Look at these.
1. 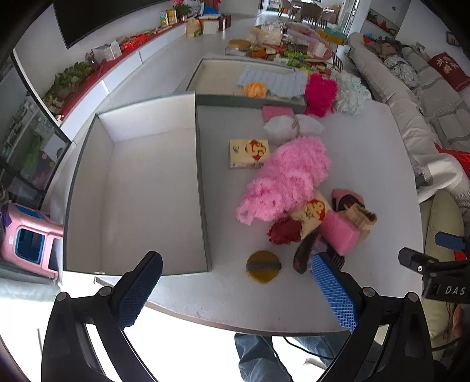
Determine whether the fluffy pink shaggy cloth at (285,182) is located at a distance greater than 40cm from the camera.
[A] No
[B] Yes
[A] No

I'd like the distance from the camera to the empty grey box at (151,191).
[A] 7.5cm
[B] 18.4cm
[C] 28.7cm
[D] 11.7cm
[C] 28.7cm

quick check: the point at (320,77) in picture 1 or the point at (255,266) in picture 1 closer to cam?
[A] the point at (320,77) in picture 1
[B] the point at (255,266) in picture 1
[B] the point at (255,266) in picture 1

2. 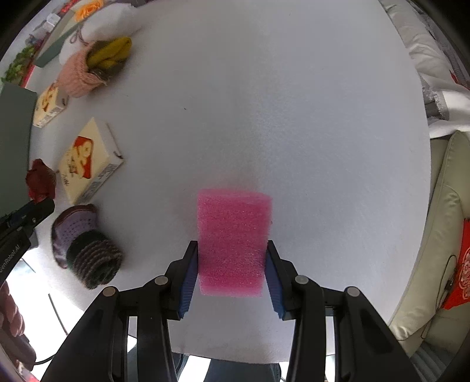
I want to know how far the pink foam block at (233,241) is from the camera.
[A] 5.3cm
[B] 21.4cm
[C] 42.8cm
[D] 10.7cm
[D] 10.7cm

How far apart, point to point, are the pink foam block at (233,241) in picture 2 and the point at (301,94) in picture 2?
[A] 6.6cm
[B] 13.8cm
[B] 13.8cm

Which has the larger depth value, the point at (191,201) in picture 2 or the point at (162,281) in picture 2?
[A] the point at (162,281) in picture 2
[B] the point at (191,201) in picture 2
[B] the point at (191,201) in picture 2

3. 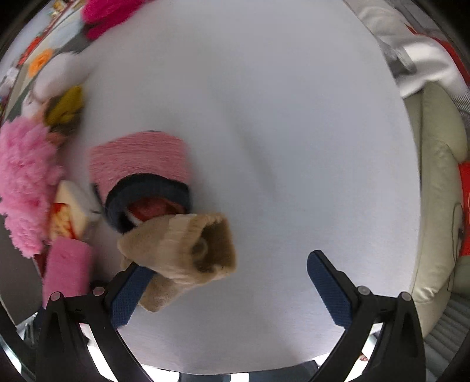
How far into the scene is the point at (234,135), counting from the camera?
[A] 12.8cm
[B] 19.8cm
[A] 12.8cm

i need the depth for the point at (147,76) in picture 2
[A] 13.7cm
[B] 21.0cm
[A] 13.7cm

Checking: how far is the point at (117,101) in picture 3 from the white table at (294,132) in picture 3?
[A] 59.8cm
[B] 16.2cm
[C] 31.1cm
[B] 16.2cm

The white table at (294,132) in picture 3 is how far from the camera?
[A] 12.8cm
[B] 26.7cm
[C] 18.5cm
[A] 12.8cm

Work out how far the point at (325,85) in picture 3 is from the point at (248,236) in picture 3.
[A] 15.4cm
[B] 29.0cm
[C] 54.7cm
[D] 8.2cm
[A] 15.4cm

